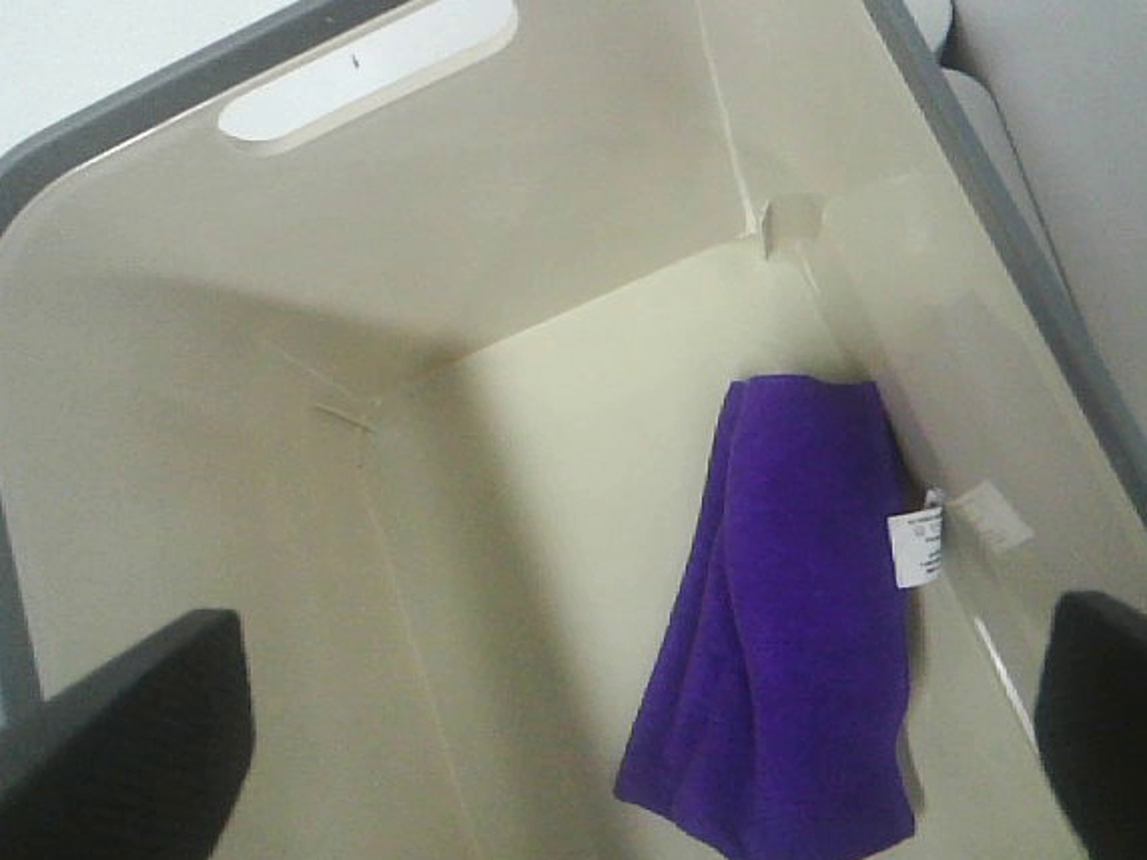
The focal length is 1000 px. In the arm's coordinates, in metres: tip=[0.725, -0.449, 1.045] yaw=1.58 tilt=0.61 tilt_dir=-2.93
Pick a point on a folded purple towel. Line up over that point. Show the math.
Folded purple towel: pixel (789, 620)
Spot straight below the gripper: (718, 660)
Gap right in the picture ≈ 0.025 m
Gap up in the picture ≈ 0.014 m
Picture right, in the arm's axes = (cos(yaw), sin(yaw)) = (cos(1.58), sin(1.58)) = (-0.009, 1.000)
Picture up, in the arm's axes = (-sin(yaw), cos(yaw)) = (-1.000, -0.009)
Move = gap right × picture right + gap up × picture up = 0.025 × (-0.009, 1.000) + 0.014 × (-1.000, -0.009) = (-0.014, 0.025) m
Goal = tip + move = (0.725, -0.449) + (-0.014, 0.025) = (0.711, -0.424) m
Length of the move = √((-0.014)² + 0.025²) = 0.029 m
Already lined up (within 0.02 m)? 0.029 ≥ 0.02, so no
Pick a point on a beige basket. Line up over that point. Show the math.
Beige basket: pixel (400, 269)
Spot straight below the gripper: (718, 660)
Gap right in the picture ≈ -0.110 m
Gap up in the picture ≈ 0.136 m
Picture right, in the arm's axes = (cos(yaw), sin(yaw)) = (cos(1.58), sin(1.58)) = (-0.009, 1.000)
Picture up, in the arm's axes = (-sin(yaw), cos(yaw)) = (-1.000, -0.009)
Move = gap right × picture right + gap up × picture up = -0.110 × (-0.009, 1.000) + 0.136 × (-1.000, -0.009) = (-0.135, -0.111) m
Goal = tip + move = (0.725, -0.449) + (-0.135, -0.111) = (0.590, -0.560) m
Length of the move = √((-0.135)² + (-0.111)²) = 0.175 m
Already lined up (within 0.02 m)? 0.175 ≥ 0.02, so no
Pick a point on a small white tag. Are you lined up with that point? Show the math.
Small white tag: pixel (917, 546)
Spot straight below the gripper: (718, 660)
Gap right in the picture ≈ 0.070 m
Gap up in the picture ≈ 0.040 m
Picture right, in the arm's axes = (cos(yaw), sin(yaw)) = (cos(1.58), sin(1.58)) = (-0.009, 1.000)
Picture up, in the arm's axes = (-sin(yaw), cos(yaw)) = (-1.000, -0.009)
Move = gap right × picture right + gap up × picture up = 0.070 × (-0.009, 1.000) + 0.040 × (-1.000, -0.009) = (-0.041, 0.070) m
Goal = tip + move = (0.725, -0.449) + (-0.041, 0.070) = (0.684, -0.379) m
Length of the move = √((-0.041)² + 0.070²) = 0.081 m
Lined up (within 0.02 m)? 0.081 ≥ 0.02, so no
